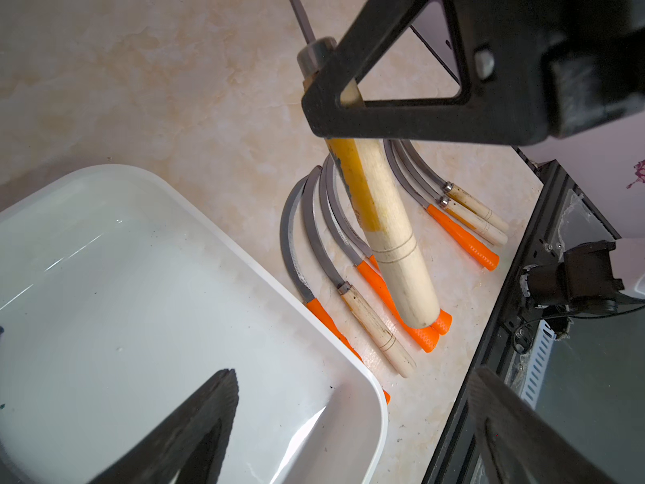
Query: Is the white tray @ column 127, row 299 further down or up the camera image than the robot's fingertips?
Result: Up
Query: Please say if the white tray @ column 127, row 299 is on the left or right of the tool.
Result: Left
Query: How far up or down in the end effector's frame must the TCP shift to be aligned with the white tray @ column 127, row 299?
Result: 3.4 inches down
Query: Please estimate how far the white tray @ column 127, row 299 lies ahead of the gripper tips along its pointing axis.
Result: 5.6 inches
